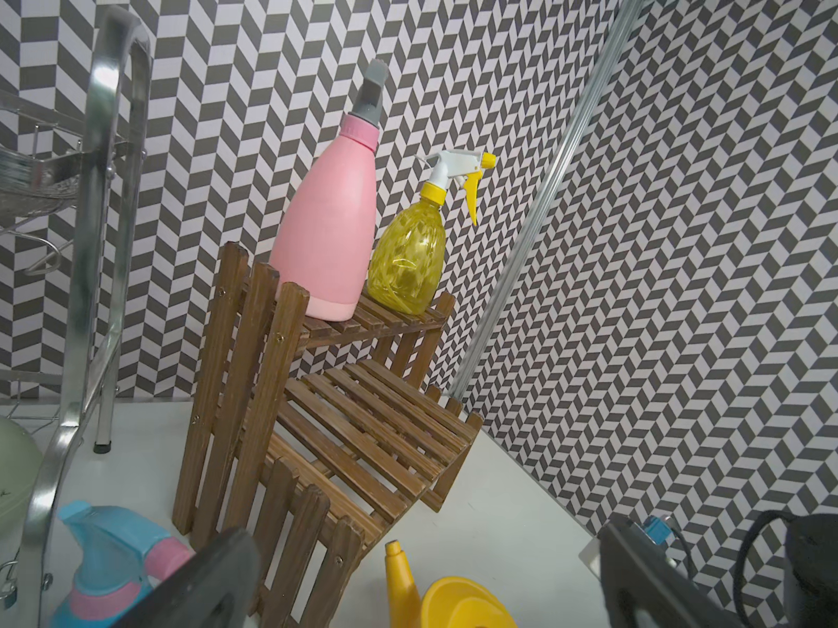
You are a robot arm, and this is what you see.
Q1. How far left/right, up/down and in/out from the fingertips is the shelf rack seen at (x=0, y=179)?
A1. left 17.9 cm, up 7.3 cm, forward 10.9 cm

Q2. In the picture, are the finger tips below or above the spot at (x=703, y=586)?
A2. above

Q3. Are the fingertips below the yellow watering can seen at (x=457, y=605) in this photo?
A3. no

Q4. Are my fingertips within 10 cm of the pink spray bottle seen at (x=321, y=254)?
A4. no

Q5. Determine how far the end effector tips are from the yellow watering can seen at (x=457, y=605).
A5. around 25.8 cm

